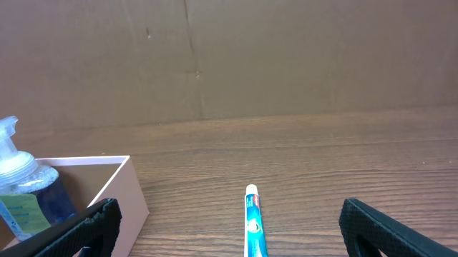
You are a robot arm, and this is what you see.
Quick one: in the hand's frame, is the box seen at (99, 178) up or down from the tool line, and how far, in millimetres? 129 millimetres down
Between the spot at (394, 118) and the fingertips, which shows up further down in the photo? The fingertips
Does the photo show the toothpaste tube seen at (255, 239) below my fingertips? Yes
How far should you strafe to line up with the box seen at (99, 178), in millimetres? 182 millimetres left
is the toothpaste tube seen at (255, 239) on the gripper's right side Yes
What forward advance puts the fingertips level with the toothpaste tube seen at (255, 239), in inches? 4.8 inches
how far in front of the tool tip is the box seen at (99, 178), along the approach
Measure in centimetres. 19.3 centimetres
